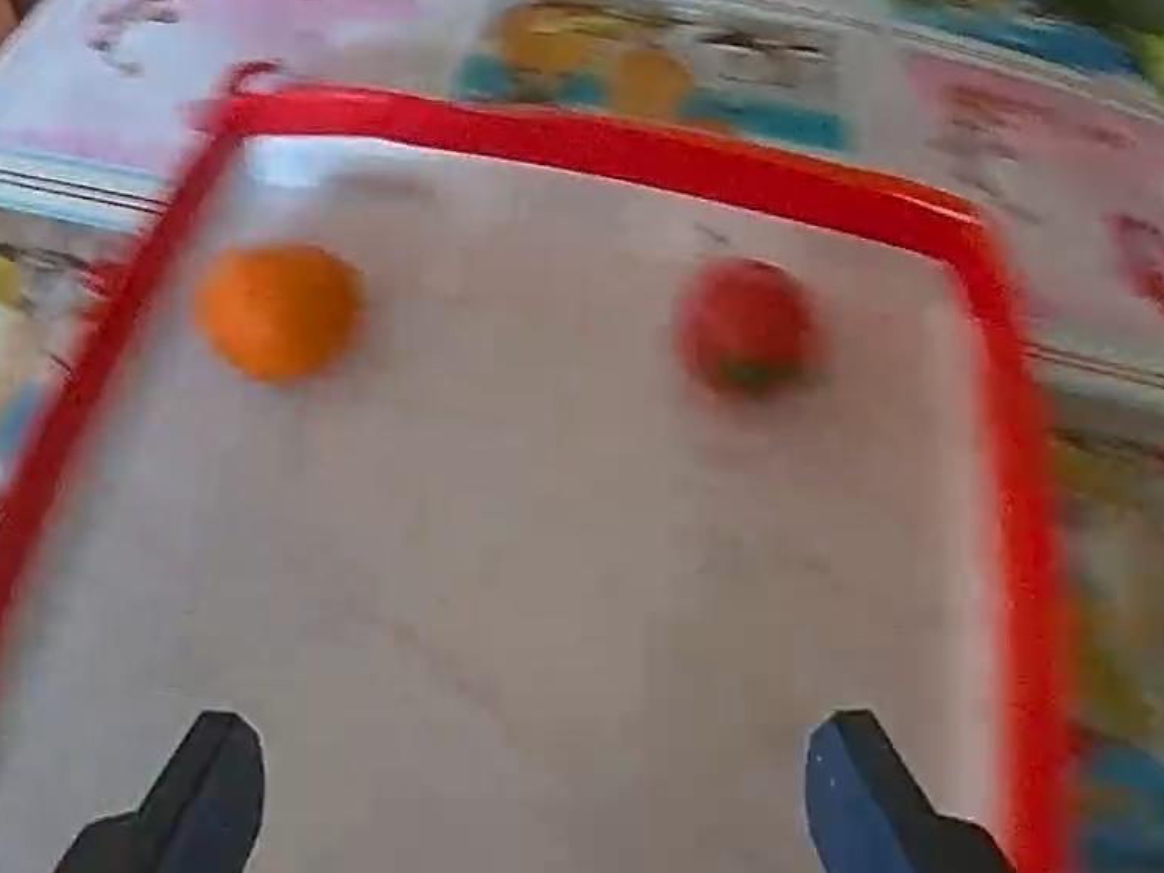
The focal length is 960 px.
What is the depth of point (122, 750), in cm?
16.7
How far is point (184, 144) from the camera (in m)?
0.26
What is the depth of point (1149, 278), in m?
0.25
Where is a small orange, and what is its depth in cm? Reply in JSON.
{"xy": [279, 312], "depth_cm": 19.4}
